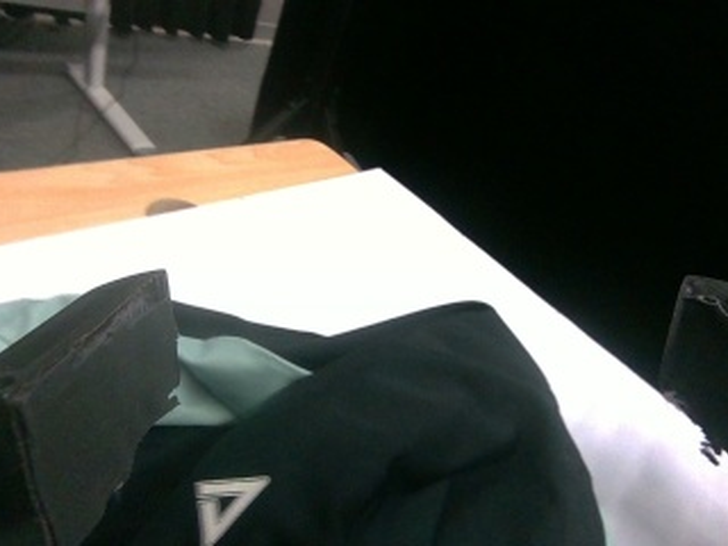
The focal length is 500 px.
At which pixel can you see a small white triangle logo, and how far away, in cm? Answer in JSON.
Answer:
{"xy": [230, 503], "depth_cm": 14.3}

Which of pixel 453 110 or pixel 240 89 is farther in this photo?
pixel 240 89

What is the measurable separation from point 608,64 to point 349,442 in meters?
1.08

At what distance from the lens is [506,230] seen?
3.965 feet

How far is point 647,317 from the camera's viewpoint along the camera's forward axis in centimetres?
105.0

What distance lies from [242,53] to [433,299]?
225.5 cm

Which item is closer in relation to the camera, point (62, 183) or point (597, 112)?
point (62, 183)

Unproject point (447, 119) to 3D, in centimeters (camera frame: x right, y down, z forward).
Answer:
(21.1, -39.0, 125.0)

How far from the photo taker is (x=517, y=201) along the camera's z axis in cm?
117.6

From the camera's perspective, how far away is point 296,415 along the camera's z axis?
6.47 inches

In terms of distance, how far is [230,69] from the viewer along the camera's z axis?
2148 mm

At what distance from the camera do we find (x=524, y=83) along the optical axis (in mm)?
1105

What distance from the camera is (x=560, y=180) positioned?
3.621 ft

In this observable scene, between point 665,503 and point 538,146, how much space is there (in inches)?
35.82

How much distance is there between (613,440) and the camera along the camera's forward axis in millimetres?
381

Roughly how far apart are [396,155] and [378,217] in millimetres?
930

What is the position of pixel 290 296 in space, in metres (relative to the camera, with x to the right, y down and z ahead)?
(-0.053, 0.017, 0.359)
